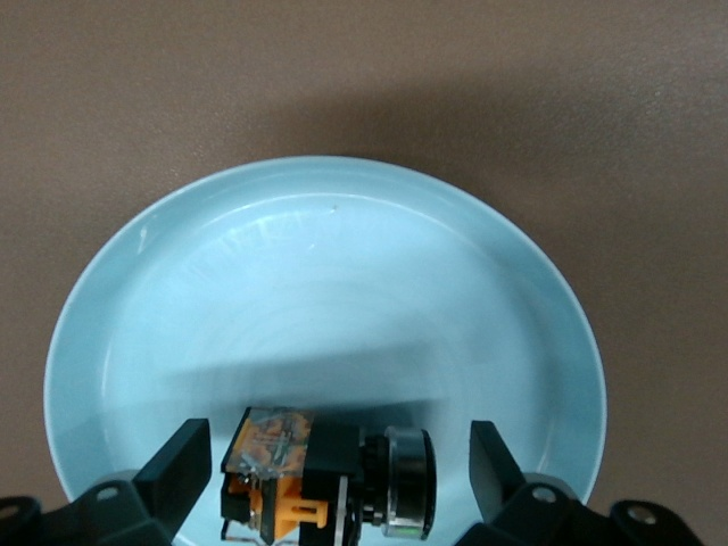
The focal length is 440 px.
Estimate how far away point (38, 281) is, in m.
0.152
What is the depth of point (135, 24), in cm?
13.2
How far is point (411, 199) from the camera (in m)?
0.132
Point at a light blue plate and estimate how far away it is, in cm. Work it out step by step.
Location: (353, 289)
Edges: (63, 308), (601, 378)
Span in pixels = sqrt((601 - 63)**2 + (378 - 308)**2) = 543 px
True span ~ 16.8 cm
Distance from the camera = focal length * true span / span in pixels = 440 * 16.8 / 543 = 13.6 cm
